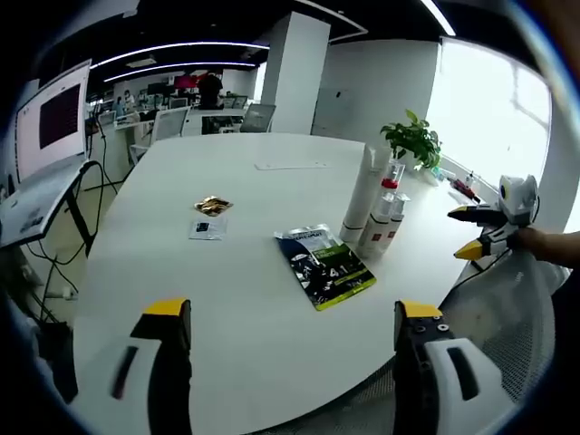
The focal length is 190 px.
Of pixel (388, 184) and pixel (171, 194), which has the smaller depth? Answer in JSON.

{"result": "pixel (388, 184)"}

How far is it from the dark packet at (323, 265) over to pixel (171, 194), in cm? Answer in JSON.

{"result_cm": 38.6}

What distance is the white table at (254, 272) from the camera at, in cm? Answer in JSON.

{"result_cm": 26.6}

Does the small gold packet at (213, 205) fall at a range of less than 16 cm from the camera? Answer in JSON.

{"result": false}

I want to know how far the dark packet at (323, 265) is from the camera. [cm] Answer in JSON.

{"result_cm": 29.1}

